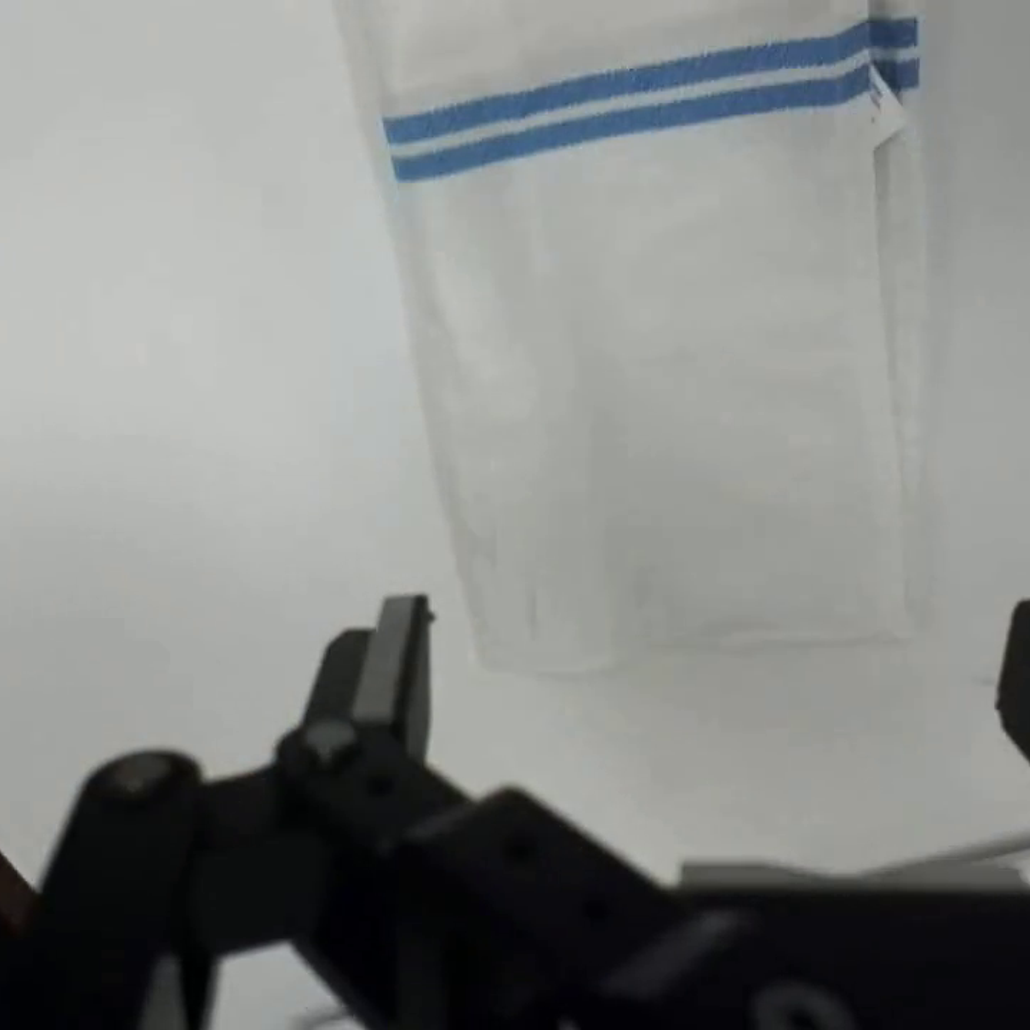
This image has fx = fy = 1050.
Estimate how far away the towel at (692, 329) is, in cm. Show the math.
Actual span: about 21.2 cm
Opposite edges: (412, 336), (913, 325)
Span in the image = sqrt((913 - 412)^2 + (336 - 325)^2) = 501 px
Depth = focal length * actual span / span in the image = 1050 * 21.2 / 501 = 44.4 cm
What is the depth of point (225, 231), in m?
0.465
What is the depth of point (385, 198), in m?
0.445
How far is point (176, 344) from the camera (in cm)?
49.5
